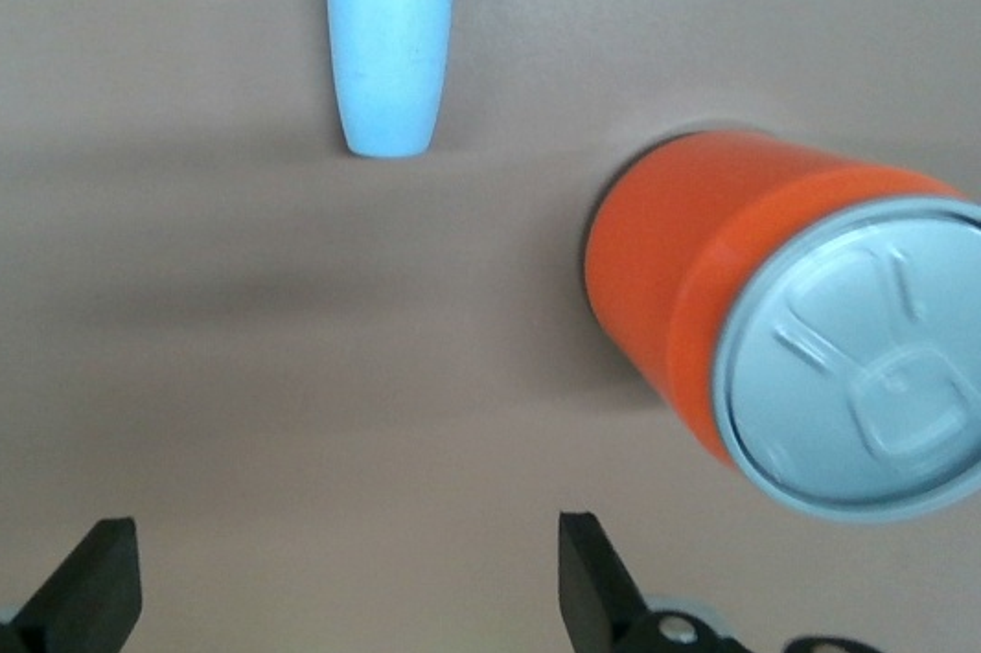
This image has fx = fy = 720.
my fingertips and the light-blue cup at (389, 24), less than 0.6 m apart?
Yes

